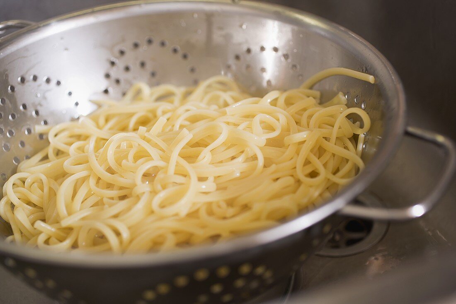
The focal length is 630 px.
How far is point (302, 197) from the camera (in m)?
0.473
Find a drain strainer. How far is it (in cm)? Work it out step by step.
Location: (355, 234)
Edges: (321, 255), (381, 206)
Size in the image = √((381 - 321)² + (255 - 206)²) = 77 px
True size ≈ 6.8 cm
Depth = focal length · true size / size in the image = 630 · 6.8 / 77 = 55.6 cm
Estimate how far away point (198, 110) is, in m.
0.553
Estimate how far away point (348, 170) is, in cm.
48.9
